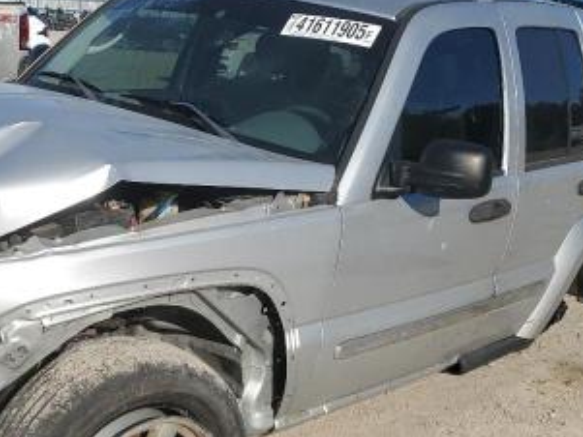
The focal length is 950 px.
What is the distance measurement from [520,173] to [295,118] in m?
1.19

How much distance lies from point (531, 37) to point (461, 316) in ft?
4.26

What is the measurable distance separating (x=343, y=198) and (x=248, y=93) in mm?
647

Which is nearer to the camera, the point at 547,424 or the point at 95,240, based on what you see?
the point at 95,240

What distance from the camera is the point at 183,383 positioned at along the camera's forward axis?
9.26 ft

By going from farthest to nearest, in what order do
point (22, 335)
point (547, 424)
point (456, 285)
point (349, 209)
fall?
point (547, 424), point (456, 285), point (349, 209), point (22, 335)

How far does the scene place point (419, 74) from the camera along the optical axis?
3638 mm

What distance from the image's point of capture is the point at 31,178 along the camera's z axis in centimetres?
260

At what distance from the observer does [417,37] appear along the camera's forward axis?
3.65 meters

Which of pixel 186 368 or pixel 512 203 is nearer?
pixel 186 368

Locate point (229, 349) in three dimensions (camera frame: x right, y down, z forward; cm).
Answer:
(-22, 45, 327)

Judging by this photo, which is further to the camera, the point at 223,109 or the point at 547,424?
the point at 547,424

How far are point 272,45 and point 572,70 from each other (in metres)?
1.68

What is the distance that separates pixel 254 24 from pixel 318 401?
1.52 metres

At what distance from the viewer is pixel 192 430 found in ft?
9.65

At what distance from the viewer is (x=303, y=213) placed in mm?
3191

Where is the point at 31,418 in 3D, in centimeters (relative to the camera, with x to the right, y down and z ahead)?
(-72, 56, 254)

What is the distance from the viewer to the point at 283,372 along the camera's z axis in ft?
11.1

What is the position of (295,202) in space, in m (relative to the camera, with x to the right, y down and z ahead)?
(0.01, -0.05, 3.25)

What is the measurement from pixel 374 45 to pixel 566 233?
5.46 ft

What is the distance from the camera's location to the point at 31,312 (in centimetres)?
252

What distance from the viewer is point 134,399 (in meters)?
2.70

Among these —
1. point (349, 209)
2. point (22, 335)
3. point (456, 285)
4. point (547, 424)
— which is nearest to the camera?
point (22, 335)
